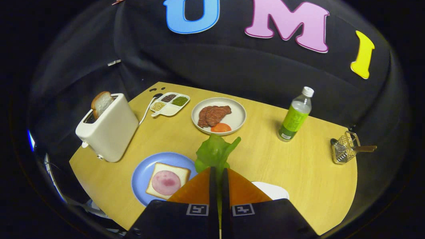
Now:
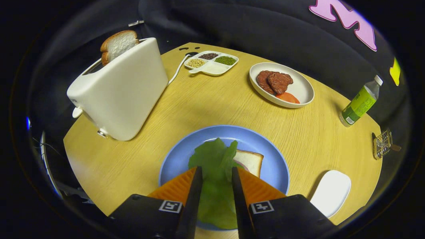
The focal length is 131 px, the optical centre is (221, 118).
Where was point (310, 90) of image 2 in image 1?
[244, 115]
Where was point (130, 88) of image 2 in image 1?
[114, 132]
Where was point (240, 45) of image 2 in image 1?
[195, 80]
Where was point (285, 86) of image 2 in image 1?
[220, 118]
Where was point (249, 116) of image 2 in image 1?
[187, 145]
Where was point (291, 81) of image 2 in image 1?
[228, 111]
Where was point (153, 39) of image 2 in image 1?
[122, 95]
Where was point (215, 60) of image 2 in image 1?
[172, 101]
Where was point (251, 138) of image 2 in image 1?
[182, 159]
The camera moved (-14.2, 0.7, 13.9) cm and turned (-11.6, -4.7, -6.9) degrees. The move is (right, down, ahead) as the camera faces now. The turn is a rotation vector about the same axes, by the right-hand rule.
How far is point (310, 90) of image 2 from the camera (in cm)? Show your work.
In image 1: (244, 115)
Lens distortion: too large to triangulate
Depth ~ 32.8 cm
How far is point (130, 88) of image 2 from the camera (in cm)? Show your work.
In image 1: (114, 132)
Lens distortion: too large to triangulate
Depth ~ 19.0 cm
